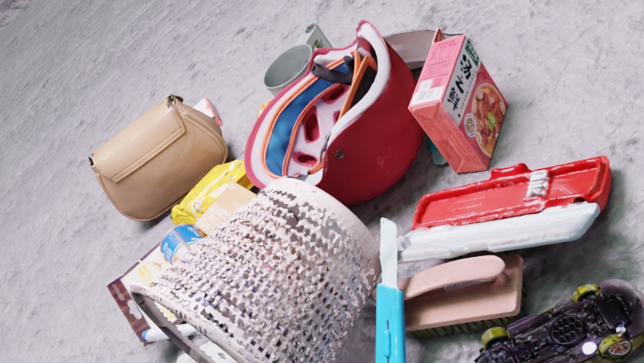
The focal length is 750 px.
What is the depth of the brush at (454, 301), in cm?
72.1
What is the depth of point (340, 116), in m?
0.85
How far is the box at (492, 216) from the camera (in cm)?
73.4
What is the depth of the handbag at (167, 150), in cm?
118.0
